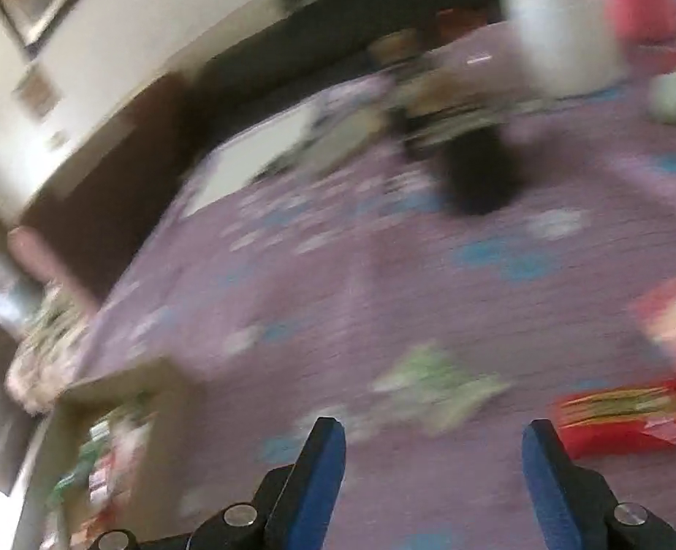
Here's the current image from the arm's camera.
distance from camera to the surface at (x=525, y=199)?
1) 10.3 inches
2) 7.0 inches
1) 10.3 inches
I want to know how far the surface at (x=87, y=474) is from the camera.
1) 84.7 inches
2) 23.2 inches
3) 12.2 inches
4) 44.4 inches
3) 12.2 inches
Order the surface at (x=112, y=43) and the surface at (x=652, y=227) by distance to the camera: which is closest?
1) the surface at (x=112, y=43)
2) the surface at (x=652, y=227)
2) the surface at (x=652, y=227)
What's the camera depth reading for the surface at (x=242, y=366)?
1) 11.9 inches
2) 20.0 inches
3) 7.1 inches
1) 11.9 inches
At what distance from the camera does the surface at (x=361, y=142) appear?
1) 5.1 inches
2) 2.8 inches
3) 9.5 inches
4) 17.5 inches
4) 17.5 inches
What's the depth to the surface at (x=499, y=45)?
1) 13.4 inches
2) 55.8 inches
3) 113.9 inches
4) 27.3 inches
1) 13.4 inches
